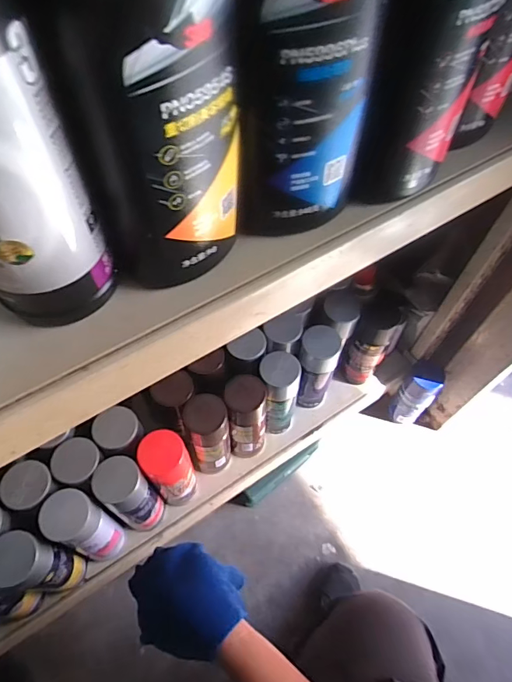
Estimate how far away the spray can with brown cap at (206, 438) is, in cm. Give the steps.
Edges: (201, 393), (214, 473)
Real span ~ 12.6 cm
Span in pixels = sqrt((214 - 201)**2 + (473 - 393)**2) = 81 px
Focal length ~ 450 px
Depth = focal length * real span / span in pixels = 450 * 12.6 / 81 = 70.0 cm
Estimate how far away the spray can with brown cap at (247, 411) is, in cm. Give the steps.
Edges: (244, 374), (244, 457)
Real span ~ 13.4 cm
Span in pixels = 457 - 374 = 83 px
Depth = focal length * real span / span in pixels = 450 * 13.4 / 83 = 72.7 cm
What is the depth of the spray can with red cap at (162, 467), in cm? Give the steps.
Edges: (146, 435), (190, 498)
Real span ~ 11.7 cm
Span in pixels = sqrt((190 - 146)**2 + (498 - 435)**2) = 77 px
Depth = focal length * real span / span in pixels = 450 * 11.7 / 77 = 68.4 cm
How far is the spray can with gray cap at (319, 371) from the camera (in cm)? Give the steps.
Edges: (325, 325), (308, 408)
Real span ~ 14.5 cm
Span in pixels = sqrt((325 - 308)**2 + (408 - 325)**2) = 85 px
Depth = focal length * real span / span in pixels = 450 * 14.5 / 85 = 76.8 cm
